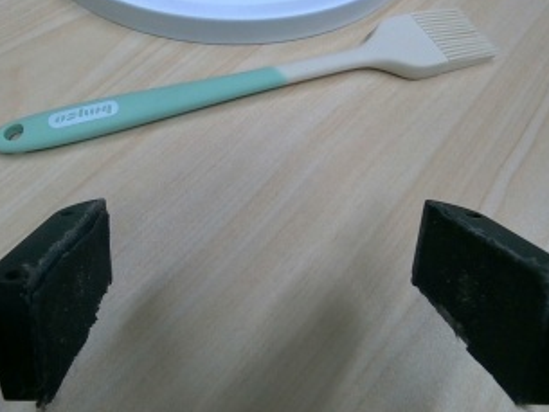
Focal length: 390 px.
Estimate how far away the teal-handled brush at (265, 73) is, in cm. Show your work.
Real size ≈ 19.2 cm
Edge pixels: (15, 120), (478, 34)
Apparent size = √((478 − 15)² + (120 − 34)²) = 471 px
Depth = focal length × real size ÷ apparent size = 390 × 19.2 ÷ 471 = 15.9 cm
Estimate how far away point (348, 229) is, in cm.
12.9
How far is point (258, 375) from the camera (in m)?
0.11
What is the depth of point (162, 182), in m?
0.13
